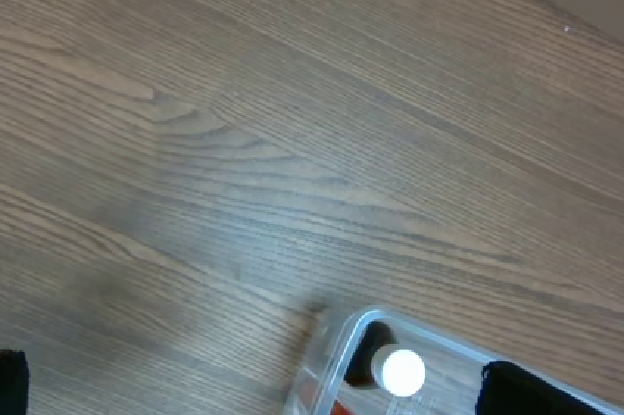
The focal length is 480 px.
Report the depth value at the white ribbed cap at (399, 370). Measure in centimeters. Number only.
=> 30.6
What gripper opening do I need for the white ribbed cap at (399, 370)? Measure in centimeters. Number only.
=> 3.3
